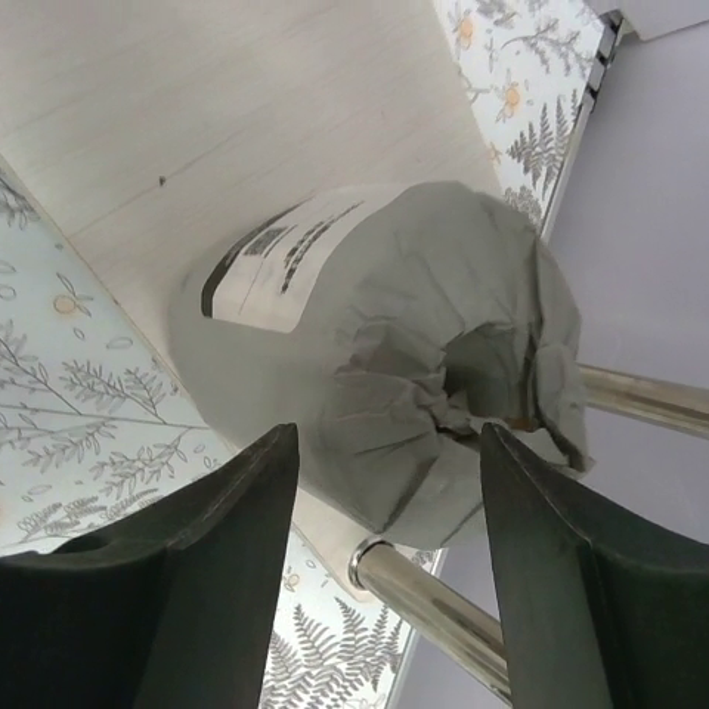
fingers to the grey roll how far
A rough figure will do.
25 millimetres

